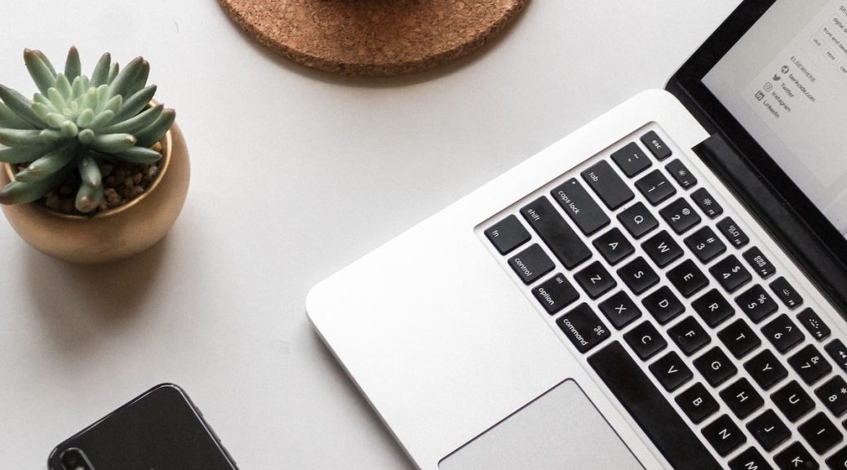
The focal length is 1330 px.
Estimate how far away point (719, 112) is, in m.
0.691
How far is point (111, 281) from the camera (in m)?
0.669
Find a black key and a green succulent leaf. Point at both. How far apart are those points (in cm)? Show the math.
Black key: at (556, 232), depth ≈ 67.5 cm
Green succulent leaf: at (47, 163), depth ≈ 58.1 cm
Offset in the image plane ≈ 23.3 cm
Depth offset = 67.5 − 58.1 = 9.4 cm
Distance = √(offset in the image plane² + depth offset²) = √(23.3² + 9.4²) = 25.1 cm
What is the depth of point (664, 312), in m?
0.661
